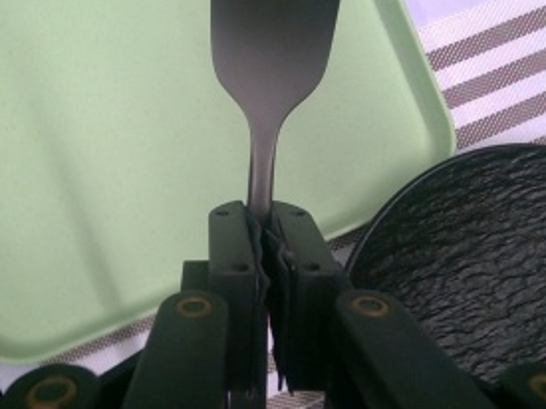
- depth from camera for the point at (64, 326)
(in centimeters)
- 20.5 centimeters
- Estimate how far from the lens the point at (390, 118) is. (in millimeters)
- 247 millimeters
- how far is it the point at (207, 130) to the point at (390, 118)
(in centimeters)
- 10.1 centimeters
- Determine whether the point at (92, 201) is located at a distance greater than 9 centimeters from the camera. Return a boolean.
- true
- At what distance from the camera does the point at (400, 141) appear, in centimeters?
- 24.7 centimeters
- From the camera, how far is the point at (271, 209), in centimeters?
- 10.4 centimeters
